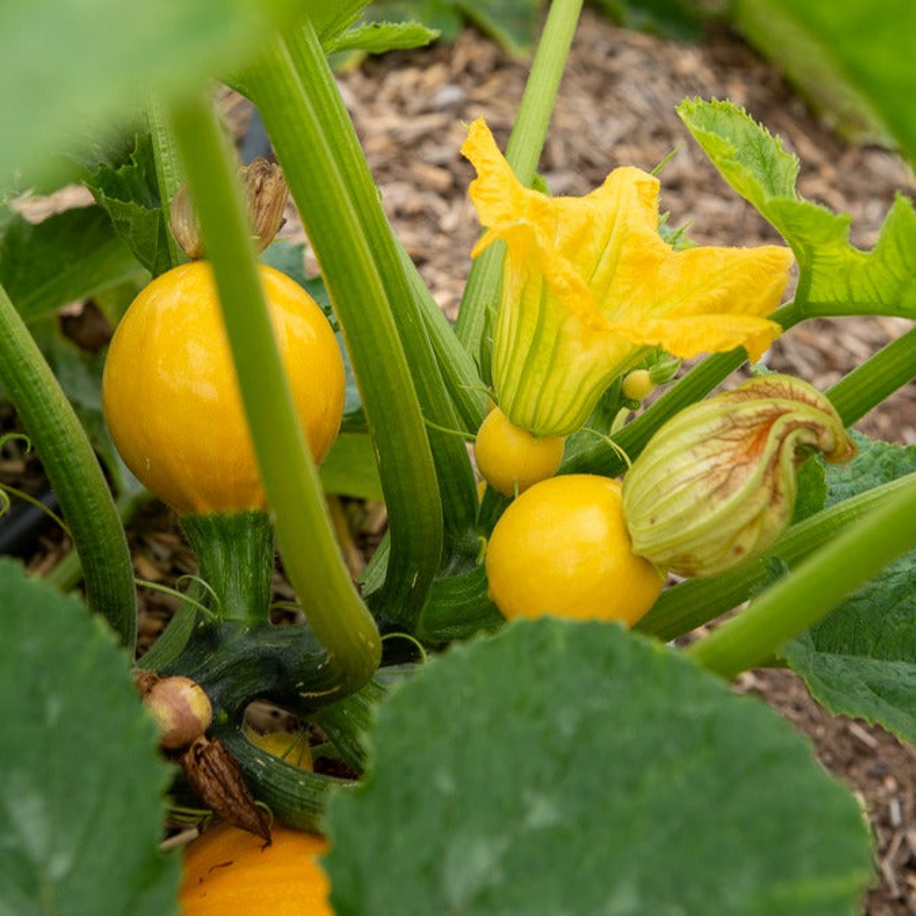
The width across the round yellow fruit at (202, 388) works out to 87 mm.
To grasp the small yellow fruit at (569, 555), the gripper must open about 61 mm.
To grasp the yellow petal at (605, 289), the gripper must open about 108 mm.
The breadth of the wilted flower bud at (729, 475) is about 53 mm.
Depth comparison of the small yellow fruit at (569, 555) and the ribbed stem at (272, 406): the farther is the small yellow fruit.
